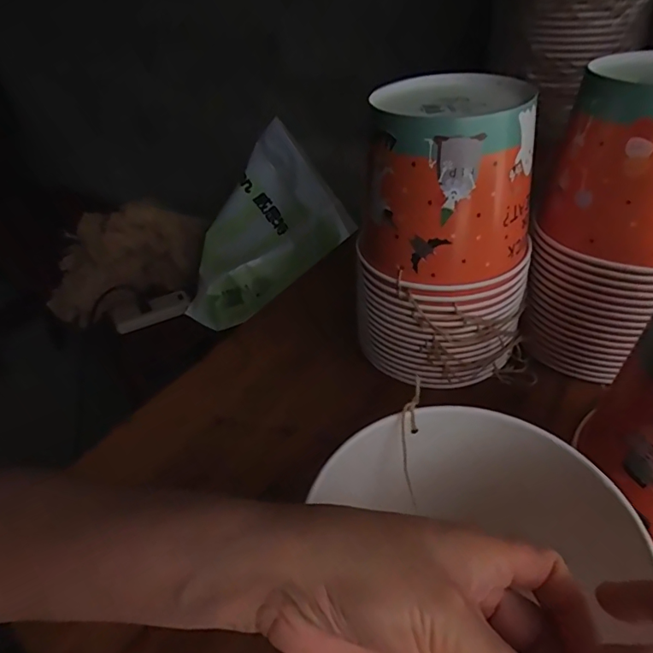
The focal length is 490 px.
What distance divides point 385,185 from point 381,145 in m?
0.029

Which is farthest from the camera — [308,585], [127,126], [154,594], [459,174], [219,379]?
[127,126]

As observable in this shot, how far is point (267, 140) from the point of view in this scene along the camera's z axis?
82.3 cm

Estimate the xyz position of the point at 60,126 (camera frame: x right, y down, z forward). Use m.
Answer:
(-0.556, -0.419, 1.033)

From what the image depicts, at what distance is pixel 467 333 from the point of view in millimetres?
440

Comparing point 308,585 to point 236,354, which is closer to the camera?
point 308,585

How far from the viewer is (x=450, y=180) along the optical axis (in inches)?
14.21

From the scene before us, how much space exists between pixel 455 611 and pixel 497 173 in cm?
29.9

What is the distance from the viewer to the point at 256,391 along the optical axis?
0.504 meters

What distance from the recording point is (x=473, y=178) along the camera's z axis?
1.181 feet

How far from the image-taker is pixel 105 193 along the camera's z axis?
1.423 m

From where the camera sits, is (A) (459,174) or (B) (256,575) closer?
(B) (256,575)

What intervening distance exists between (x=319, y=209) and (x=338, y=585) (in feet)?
2.365

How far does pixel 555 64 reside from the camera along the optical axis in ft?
1.793

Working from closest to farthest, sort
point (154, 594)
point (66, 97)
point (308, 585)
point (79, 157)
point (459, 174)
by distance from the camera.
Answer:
point (308, 585) < point (154, 594) < point (459, 174) < point (66, 97) < point (79, 157)

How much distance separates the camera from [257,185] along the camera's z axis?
34.18 inches

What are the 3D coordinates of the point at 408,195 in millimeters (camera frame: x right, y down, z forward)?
(63, -100, 377)

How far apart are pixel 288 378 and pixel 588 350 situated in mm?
293

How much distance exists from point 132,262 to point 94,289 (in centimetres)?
9.6

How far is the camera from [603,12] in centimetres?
50.0

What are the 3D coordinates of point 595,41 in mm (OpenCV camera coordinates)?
(282, -299, 520)

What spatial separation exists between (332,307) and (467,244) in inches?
9.92

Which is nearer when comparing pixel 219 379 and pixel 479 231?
pixel 479 231
